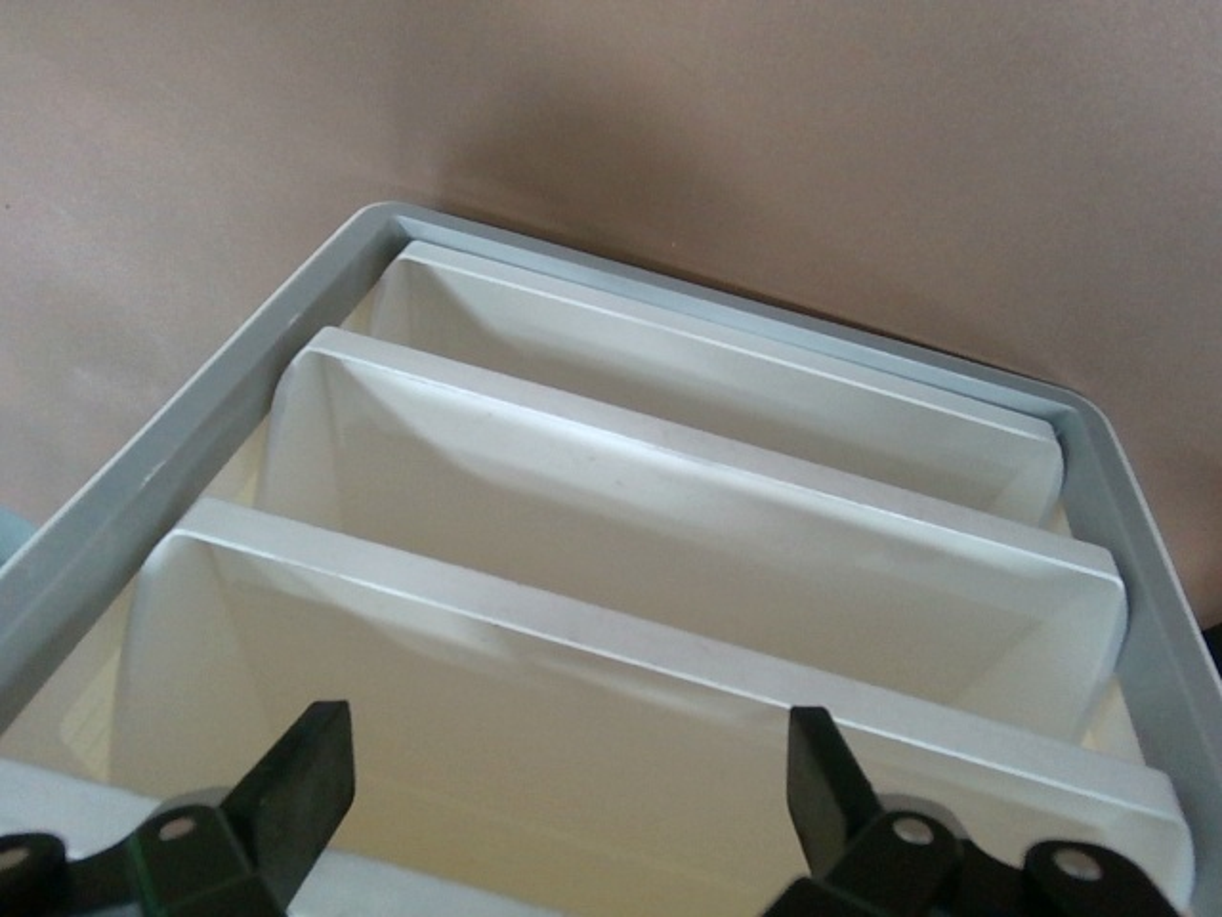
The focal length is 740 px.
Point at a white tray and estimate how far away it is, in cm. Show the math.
Location: (464, 306)
Edges: (380, 282), (1059, 477)
Span in pixels = √((1059 − 380)² + (477 − 282)²) = 706 px
True span ≈ 25.2 cm
Depth = focal length × true span ÷ span in pixels = 740 × 25.2 ÷ 706 = 26.4 cm
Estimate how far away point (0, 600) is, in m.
0.15
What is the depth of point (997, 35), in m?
0.21
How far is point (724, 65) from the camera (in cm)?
23.0
